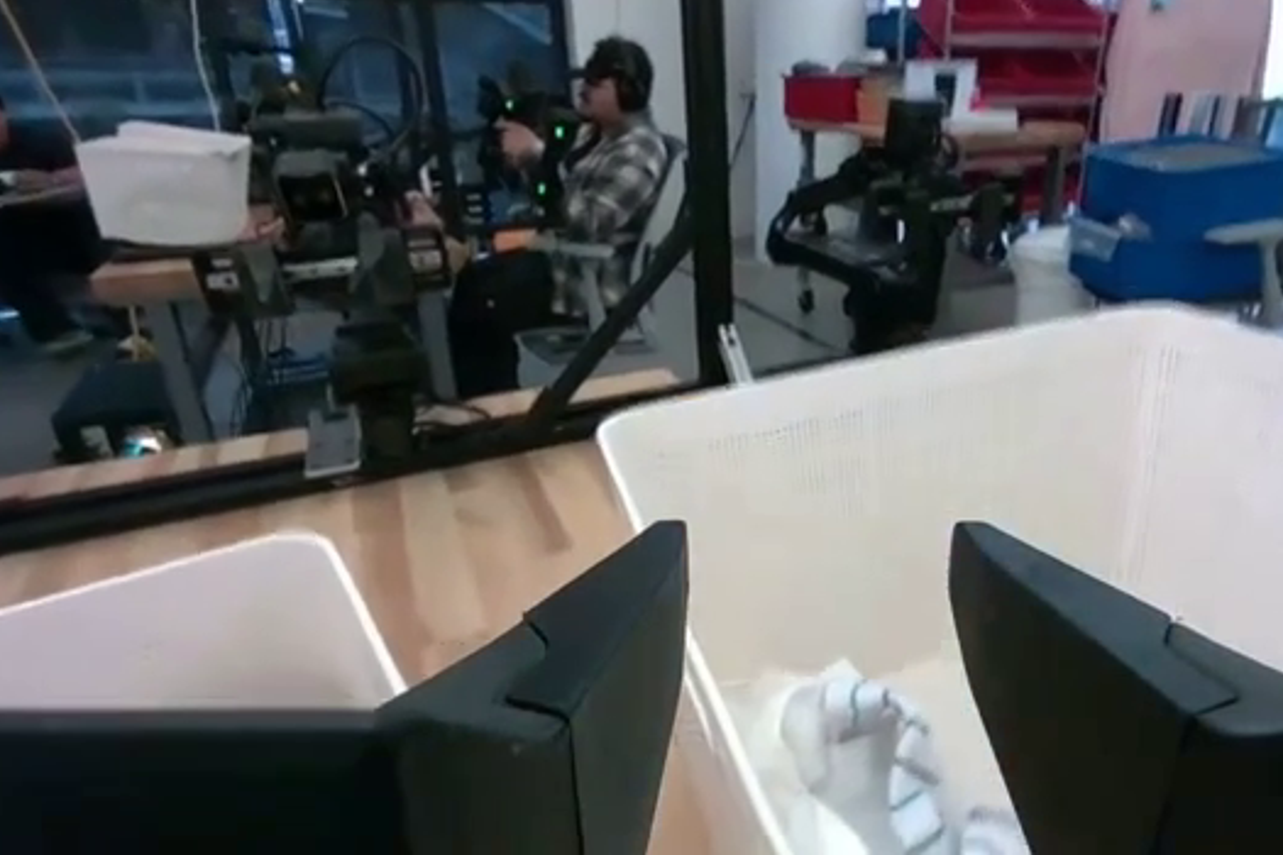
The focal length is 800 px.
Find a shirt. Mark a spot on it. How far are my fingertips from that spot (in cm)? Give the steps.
Where the fingertips would meet: at (826, 562), depth: about 11.0 cm
Shirt: at (612, 179), depth: about 226.6 cm
Forward = object depth - fingertip depth = 226.6 - 11.0 = 215.6 cm
Right of the fingertips: about -41.4 cm
Down from the fingertips: about -72.0 cm
Distance = sqrt(forward^2 + right^2 + down^2) = sqrt(215.6^2 + (-41.4)^2 + (-72.0)^2) = 231.0 cm
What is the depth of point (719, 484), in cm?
42.1
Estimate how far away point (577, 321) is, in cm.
250.1
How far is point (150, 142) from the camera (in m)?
1.89
